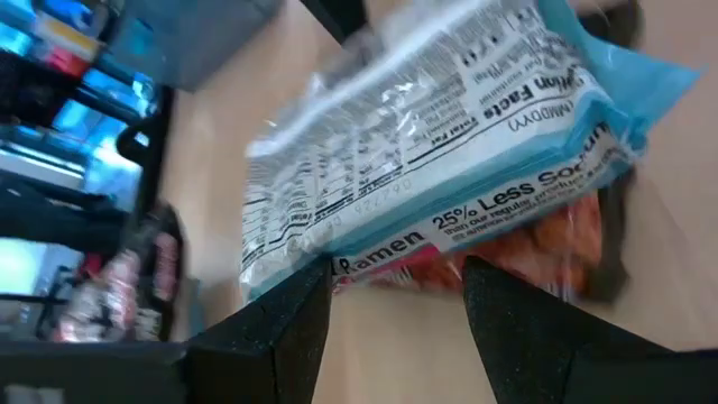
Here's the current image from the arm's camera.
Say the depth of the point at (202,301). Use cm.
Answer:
About 28.3 centimetres.
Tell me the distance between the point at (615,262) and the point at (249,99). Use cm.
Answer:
I'd say 31.7 centimetres.
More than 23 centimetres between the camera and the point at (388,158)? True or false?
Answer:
False
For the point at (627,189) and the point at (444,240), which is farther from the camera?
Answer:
The point at (627,189) is further away.
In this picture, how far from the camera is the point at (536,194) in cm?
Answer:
About 8.9 centimetres.
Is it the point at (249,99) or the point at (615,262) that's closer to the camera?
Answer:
Should be the point at (615,262).
